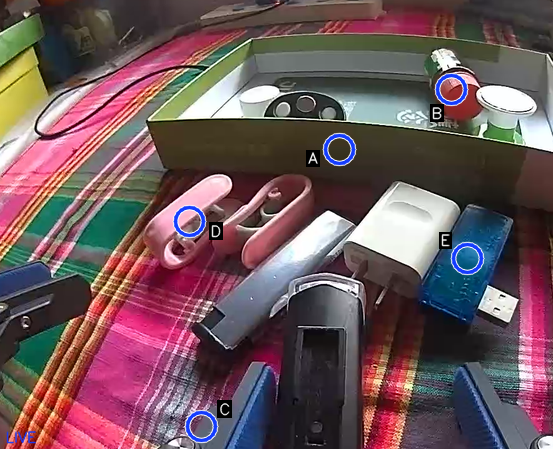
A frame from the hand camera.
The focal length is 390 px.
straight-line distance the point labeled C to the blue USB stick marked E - 4 inches
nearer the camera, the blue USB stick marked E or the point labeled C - the point labeled C
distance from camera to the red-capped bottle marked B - 8 inches
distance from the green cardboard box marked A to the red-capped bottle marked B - 4 inches
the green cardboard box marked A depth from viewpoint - 7 inches
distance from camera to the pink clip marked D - 6 inches
